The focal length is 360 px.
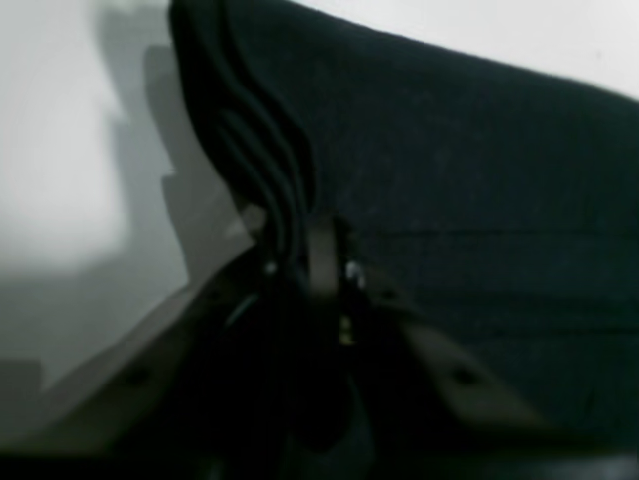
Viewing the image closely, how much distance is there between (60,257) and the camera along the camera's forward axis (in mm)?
105

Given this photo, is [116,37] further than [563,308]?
No

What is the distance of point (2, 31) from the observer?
102 mm

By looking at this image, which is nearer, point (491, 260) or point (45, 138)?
point (45, 138)

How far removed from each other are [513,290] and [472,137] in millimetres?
64

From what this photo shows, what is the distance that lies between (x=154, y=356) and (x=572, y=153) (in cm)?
18.1

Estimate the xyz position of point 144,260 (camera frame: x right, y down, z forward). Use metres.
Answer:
(-0.056, 0.006, 0.113)

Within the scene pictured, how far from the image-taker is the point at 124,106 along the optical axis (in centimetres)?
11.2

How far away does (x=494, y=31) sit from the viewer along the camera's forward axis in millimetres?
163

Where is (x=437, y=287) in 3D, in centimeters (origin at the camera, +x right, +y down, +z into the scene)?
(4.5, 1.8, 14.1)

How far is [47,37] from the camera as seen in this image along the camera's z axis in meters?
0.105

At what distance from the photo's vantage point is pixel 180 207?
0.116 m

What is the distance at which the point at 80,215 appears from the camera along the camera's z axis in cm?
10.7

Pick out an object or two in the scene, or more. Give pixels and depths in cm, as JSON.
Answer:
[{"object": "black t-shirt", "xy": [502, 220], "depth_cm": 15.1}]

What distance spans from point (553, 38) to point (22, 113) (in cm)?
21.7

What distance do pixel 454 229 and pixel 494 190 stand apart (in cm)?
2.5

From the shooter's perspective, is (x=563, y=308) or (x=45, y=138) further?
(x=563, y=308)

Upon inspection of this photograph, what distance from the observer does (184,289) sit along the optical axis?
0.379 ft
